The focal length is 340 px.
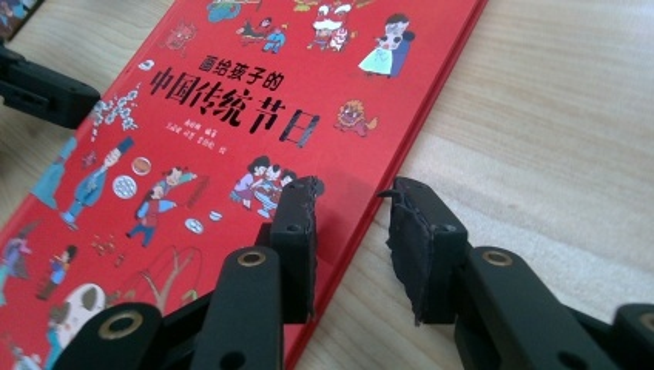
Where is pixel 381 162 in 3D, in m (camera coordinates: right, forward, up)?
(0.020, 0.124, 0.008)

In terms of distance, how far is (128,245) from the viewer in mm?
147

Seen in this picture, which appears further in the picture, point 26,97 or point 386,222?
point 26,97

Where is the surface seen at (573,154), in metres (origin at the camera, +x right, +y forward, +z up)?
(0.079, 0.106, 0.010)

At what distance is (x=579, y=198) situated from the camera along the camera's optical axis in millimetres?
101

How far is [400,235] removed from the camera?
0.087m

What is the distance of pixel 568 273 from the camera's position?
94 millimetres

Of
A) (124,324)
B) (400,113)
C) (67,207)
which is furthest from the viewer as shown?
(67,207)

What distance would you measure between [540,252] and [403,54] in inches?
3.57

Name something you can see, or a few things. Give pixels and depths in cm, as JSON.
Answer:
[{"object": "light wooden table", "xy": [557, 116], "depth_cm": 11.3}]

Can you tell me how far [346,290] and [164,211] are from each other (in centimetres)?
8.9

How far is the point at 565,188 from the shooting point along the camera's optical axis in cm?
10.3

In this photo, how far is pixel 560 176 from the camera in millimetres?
105

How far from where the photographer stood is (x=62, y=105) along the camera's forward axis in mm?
185

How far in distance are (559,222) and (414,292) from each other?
0.056 m

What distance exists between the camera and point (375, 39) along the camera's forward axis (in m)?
0.148

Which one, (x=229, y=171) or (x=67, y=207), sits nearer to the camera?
(x=229, y=171)

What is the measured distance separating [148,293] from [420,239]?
0.101 metres
